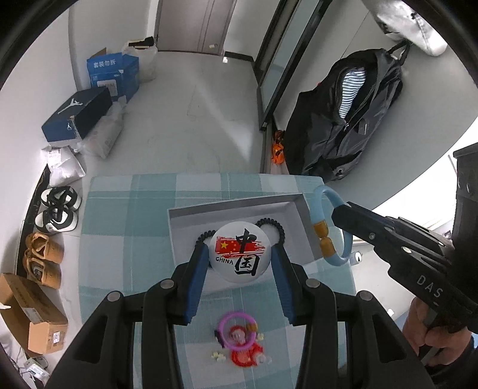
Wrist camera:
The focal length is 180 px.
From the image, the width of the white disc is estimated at 1.7 inches.
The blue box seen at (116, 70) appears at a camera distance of 27.2 inches.
